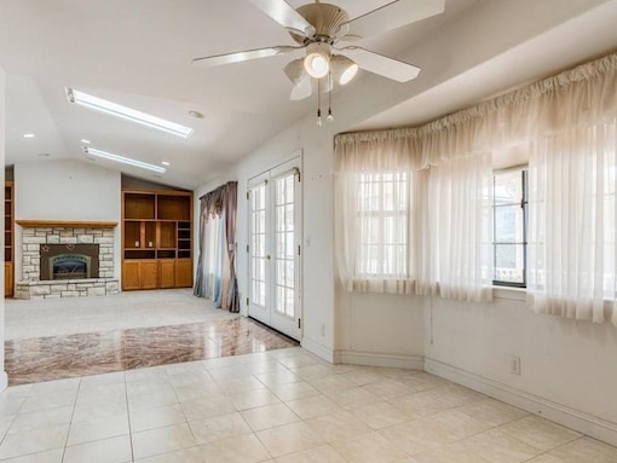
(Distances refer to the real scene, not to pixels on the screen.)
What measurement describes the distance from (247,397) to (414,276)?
5.81 feet

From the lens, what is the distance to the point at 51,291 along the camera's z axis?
882 cm

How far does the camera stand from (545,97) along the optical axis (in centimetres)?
243

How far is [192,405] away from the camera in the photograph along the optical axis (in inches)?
110

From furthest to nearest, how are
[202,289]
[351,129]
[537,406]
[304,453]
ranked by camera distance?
[202,289] > [351,129] > [537,406] > [304,453]

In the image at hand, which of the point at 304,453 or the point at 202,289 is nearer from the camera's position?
the point at 304,453

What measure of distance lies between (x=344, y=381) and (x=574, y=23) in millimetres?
2858

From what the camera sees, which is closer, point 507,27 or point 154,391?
point 507,27

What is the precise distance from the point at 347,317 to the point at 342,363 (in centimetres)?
45

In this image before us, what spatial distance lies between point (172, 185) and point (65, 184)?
238 cm

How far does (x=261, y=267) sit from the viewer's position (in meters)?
5.80

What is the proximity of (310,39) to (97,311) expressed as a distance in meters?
6.74

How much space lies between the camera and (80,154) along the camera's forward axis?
871 cm

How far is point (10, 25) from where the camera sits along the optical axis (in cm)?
259

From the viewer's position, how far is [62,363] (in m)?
3.89

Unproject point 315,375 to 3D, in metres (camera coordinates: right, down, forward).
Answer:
(0.06, 1.30, 3.42)

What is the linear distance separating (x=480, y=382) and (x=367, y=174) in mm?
2031

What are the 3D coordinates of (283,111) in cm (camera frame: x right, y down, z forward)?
(-26, -127, 418)

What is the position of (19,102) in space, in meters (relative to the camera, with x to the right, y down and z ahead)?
(-3.79, -1.69, 5.25)

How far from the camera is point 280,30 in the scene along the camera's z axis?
2.56 m

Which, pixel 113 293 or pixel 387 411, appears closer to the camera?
pixel 387 411

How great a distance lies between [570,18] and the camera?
6.06ft

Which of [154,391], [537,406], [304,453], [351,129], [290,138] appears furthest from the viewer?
[290,138]
